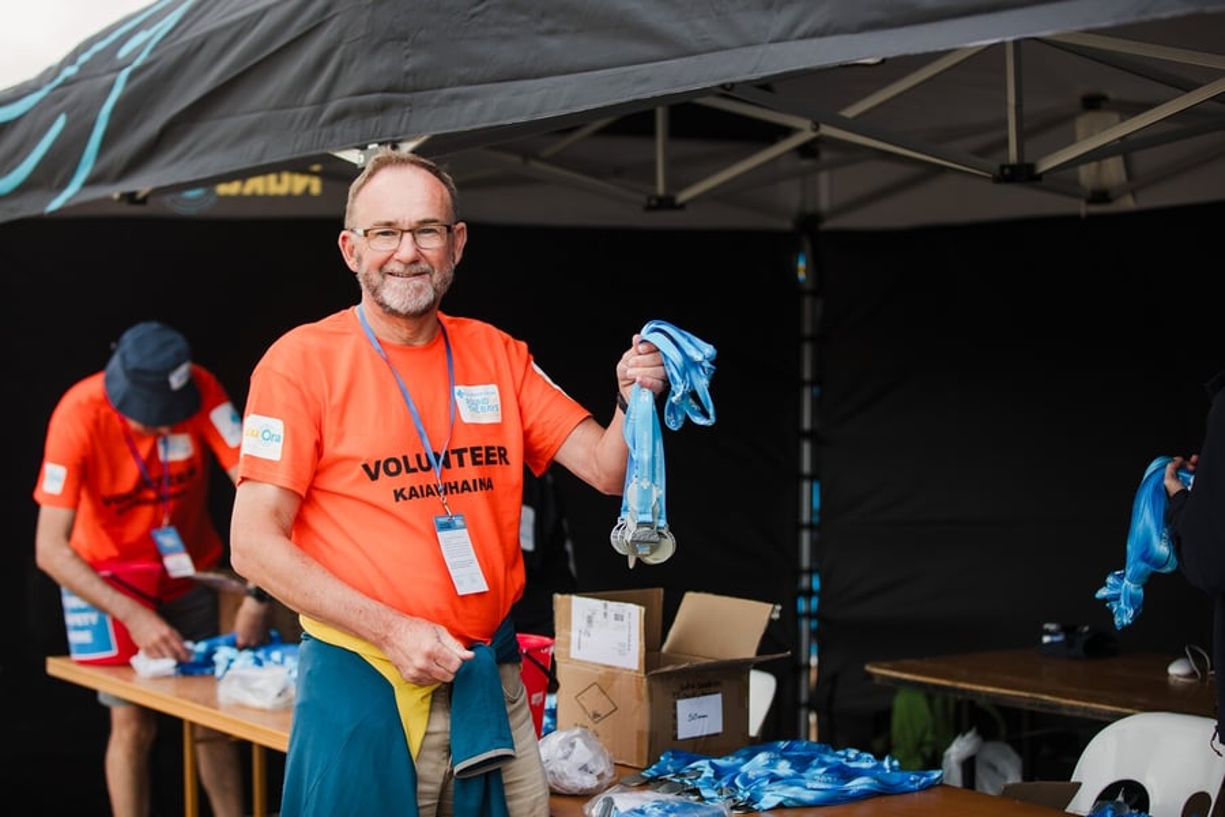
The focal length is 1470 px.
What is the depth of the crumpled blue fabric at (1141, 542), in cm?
265.2
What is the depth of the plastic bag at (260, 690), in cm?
341.0
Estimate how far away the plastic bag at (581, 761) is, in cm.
261.5
